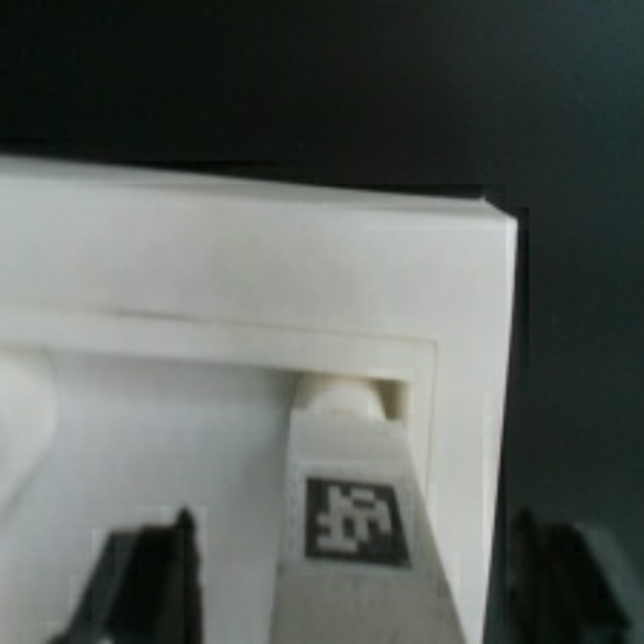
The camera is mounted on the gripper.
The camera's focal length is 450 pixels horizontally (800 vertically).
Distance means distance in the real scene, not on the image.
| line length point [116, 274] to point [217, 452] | 5.3cm. |
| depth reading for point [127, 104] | 14.7cm. |
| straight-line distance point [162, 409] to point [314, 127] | 7.7cm. |
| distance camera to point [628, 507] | 16.8cm. |
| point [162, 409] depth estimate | 16.0cm. |
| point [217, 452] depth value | 16.3cm. |
